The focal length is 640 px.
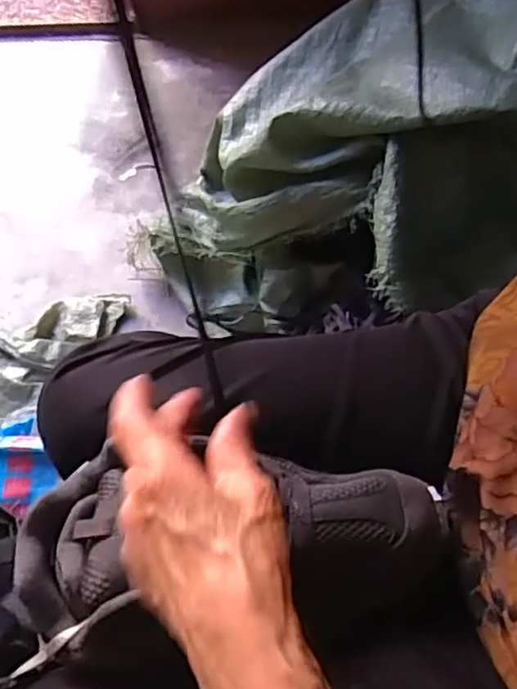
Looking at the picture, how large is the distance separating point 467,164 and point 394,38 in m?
0.221

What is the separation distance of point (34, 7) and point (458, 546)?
1.534 m

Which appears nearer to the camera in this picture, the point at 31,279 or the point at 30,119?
the point at 31,279

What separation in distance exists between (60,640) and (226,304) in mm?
620

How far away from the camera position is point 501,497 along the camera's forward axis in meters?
0.361

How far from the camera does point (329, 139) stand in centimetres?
80.8

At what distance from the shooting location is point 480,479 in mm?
368

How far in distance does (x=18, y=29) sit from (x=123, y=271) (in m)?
0.691

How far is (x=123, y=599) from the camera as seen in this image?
34.3 cm

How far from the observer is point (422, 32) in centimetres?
83.2

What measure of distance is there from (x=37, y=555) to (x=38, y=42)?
1.200m

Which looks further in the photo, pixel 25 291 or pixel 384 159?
pixel 25 291

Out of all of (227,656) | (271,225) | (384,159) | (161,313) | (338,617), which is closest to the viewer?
(227,656)

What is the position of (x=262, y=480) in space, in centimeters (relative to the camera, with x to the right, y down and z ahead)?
(0.3, 6.1, 30.0)

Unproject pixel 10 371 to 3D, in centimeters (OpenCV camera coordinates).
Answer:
(-34.5, 3.4, 92.8)

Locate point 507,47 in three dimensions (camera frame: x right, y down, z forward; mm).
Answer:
(314, -375, 756)

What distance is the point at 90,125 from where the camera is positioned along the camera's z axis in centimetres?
119.3

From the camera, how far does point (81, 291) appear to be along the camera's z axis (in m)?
1.051

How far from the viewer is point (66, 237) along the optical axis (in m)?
1.088

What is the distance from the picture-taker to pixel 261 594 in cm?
25.6

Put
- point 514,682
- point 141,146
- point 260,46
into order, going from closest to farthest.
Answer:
point 514,682
point 141,146
point 260,46

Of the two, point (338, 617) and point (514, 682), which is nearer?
point (514, 682)

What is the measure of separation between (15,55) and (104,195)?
1.505 feet
